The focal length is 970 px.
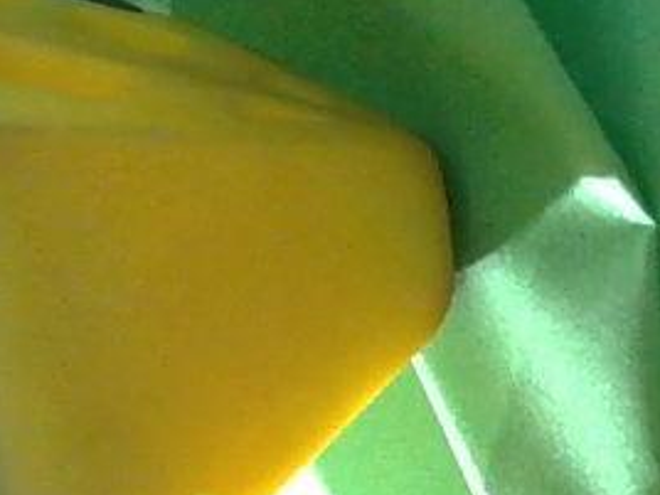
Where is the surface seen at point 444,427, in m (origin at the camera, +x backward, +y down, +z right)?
(-0.089, 0.017, 0.011)

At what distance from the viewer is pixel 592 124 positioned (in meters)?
0.062

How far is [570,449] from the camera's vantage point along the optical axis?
0.247 ft

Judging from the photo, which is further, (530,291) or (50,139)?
(530,291)

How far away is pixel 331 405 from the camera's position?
66 millimetres

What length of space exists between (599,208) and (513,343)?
17mm

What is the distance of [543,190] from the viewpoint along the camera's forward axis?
6.7cm

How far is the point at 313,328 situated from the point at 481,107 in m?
0.020

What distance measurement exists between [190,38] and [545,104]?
35mm

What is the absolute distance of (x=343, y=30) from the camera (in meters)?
0.078

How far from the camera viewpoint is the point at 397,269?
6.9 cm

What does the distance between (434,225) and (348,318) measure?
0.036 ft

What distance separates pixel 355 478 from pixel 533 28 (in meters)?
0.061

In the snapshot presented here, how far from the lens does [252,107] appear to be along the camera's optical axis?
6.3 centimetres

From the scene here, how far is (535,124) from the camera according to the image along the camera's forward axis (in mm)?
65

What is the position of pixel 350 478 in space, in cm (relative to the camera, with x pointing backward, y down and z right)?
(-10.8, 2.6, 0.2)

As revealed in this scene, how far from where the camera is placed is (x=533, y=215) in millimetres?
69

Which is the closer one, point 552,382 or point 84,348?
point 84,348

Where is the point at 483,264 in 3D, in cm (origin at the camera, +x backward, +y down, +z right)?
(-7.5, 0.1, 1.2)
